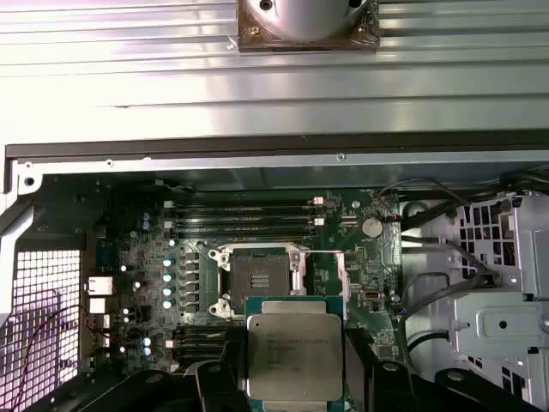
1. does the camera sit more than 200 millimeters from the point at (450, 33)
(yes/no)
yes
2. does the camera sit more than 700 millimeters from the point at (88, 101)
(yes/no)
no
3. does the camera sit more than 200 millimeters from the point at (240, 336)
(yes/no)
no
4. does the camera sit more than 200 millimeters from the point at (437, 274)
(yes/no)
yes
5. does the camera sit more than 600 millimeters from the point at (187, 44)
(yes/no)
no
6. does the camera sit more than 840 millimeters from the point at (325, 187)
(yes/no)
no
